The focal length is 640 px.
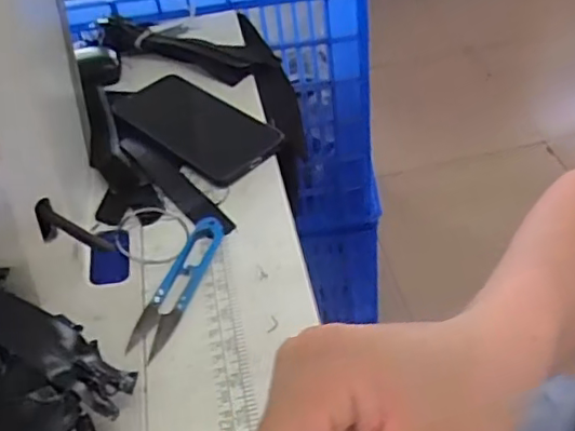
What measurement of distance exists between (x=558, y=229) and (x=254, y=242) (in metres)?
0.211

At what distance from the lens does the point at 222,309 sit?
0.434 meters

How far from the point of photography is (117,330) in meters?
0.428

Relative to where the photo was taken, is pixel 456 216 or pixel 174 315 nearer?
pixel 174 315

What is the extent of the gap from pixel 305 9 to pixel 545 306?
580mm

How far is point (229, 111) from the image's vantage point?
58.2cm

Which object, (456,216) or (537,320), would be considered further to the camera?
(456,216)

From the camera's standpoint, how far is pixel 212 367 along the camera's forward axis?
40.4cm

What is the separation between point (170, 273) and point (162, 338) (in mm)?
53

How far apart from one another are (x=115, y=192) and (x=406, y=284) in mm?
1145

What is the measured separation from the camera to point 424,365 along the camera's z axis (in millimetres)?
207

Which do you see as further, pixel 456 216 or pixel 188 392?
pixel 456 216

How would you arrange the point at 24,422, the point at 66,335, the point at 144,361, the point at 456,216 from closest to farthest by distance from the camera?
the point at 24,422 < the point at 66,335 < the point at 144,361 < the point at 456,216

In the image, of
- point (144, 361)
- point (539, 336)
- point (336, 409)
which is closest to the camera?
point (336, 409)

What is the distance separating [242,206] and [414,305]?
113.2 cm

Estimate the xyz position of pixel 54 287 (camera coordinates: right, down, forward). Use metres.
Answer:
(-0.158, 0.049, 0.432)

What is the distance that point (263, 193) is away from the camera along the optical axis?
506 millimetres

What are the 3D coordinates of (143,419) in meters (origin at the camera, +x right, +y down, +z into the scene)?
(-0.086, 0.121, 0.382)

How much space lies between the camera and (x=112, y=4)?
29.46 inches

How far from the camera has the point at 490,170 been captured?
171.6 cm

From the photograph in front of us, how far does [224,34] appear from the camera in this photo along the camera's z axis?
0.721m

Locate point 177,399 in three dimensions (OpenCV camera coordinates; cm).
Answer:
(-6.7, 11.1, 39.1)

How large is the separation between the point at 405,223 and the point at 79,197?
1.191 meters
